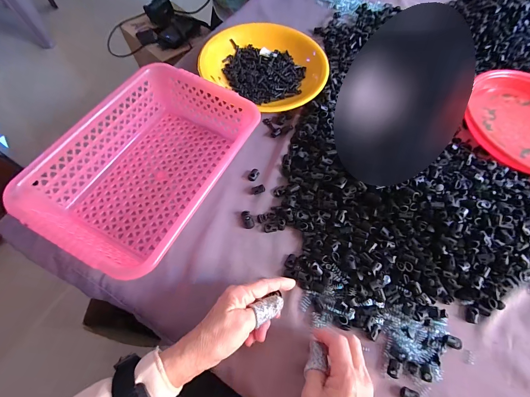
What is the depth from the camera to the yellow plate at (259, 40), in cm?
53.8
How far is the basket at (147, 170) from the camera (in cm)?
40.4
